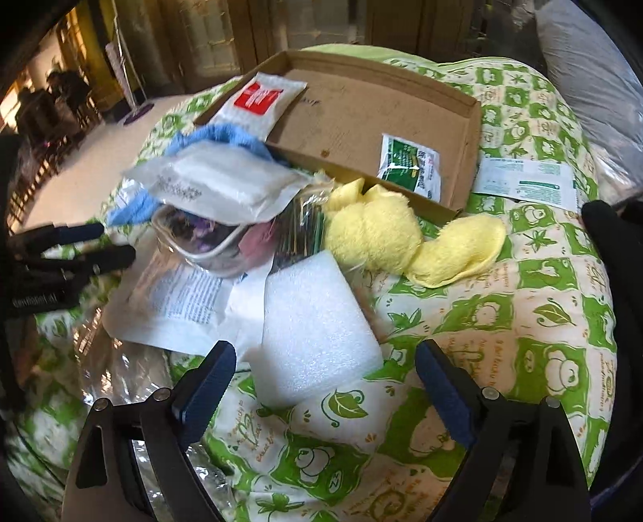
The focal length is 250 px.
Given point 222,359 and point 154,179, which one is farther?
point 154,179

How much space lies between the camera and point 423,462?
3.21 inches

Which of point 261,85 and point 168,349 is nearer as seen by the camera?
point 168,349

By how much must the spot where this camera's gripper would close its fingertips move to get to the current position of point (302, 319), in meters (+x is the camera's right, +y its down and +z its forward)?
(-0.014, -0.011, 0.010)

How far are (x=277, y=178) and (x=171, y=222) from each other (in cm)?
8.7

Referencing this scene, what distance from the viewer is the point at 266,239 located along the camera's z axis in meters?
0.159

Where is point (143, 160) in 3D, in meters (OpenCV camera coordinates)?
(-0.266, -0.165, 0.263)

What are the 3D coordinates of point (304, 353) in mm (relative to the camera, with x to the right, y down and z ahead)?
(-12, 43, 133)

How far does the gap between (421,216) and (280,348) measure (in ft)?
0.568

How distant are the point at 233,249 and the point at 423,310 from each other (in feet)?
0.443

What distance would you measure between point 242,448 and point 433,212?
234 millimetres

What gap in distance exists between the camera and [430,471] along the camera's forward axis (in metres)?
0.077

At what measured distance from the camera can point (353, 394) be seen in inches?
4.78

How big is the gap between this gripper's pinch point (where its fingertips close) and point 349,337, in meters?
0.011

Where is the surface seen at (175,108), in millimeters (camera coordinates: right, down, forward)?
(-258, -284, 298)

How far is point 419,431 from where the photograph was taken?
0.091m

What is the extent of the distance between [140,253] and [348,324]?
18.3 cm

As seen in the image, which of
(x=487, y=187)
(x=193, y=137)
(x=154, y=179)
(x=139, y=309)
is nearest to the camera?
(x=154, y=179)

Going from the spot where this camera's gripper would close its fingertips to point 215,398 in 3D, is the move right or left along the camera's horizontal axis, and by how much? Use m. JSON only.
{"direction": "left", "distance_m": 0.044}

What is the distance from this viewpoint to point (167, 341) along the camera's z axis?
0.140m

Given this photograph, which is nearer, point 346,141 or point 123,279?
point 123,279

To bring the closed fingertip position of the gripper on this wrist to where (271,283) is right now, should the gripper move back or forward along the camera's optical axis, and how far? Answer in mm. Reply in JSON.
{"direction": "forward", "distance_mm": 22}

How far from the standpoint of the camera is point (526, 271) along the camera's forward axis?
13.5 cm

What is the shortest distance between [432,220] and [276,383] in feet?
0.632

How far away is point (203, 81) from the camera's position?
126.6 centimetres

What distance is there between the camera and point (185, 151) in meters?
0.144

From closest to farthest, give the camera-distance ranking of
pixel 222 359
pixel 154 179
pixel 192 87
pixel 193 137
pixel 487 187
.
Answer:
pixel 222 359, pixel 154 179, pixel 193 137, pixel 487 187, pixel 192 87
